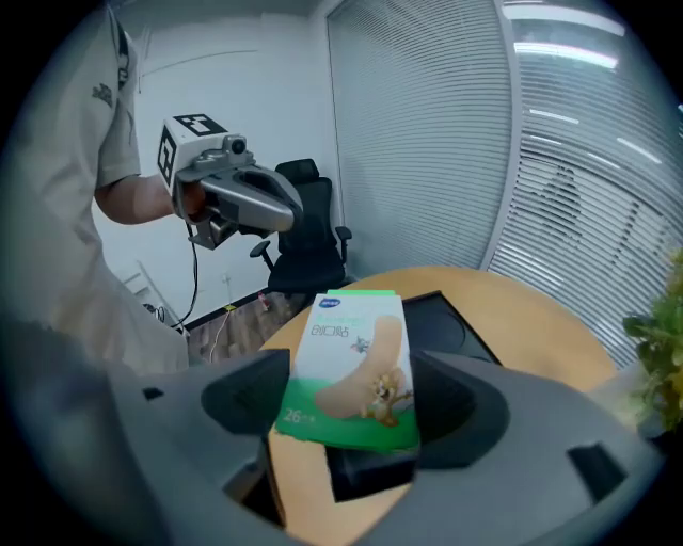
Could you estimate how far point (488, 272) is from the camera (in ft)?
1.432

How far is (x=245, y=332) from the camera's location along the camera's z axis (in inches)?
45.27

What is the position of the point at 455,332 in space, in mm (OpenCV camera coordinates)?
(178, 98, 218)

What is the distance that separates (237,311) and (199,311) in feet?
1.227

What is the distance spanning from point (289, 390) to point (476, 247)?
788mm

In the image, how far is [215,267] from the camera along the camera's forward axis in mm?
1129

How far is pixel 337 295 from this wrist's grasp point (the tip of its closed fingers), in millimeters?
36

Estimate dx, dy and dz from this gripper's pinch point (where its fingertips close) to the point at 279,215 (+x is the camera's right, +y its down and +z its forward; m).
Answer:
(-0.052, -0.103, 0.030)

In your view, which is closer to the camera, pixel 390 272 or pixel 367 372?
pixel 367 372

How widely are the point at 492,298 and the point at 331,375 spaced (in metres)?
0.488

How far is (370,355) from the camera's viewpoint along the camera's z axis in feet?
0.277

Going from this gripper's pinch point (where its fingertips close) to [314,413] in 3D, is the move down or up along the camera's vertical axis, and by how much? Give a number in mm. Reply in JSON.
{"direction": "down", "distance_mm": 19}

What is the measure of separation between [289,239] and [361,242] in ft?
1.844

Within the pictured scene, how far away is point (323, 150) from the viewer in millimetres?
1117

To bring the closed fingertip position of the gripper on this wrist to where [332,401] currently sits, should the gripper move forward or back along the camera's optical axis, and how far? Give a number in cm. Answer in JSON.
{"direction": "back", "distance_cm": 3.8}

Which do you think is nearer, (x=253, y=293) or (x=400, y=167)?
(x=400, y=167)

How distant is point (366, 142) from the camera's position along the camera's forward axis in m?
0.786

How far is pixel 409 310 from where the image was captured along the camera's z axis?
26.6 centimetres

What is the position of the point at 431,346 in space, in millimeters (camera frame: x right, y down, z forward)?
(129, 111, 207)

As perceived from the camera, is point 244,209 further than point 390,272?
No

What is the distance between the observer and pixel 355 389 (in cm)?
7.1

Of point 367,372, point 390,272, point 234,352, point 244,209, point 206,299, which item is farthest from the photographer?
point 206,299

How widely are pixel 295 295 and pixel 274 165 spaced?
1120 millimetres

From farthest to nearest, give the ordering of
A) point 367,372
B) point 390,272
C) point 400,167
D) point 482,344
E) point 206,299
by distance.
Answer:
point 206,299 > point 400,167 > point 390,272 > point 482,344 > point 367,372

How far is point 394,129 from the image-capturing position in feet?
2.026

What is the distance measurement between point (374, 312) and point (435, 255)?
2.624 feet

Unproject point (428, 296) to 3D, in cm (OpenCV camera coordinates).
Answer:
(16.1, 5.0, 28.3)
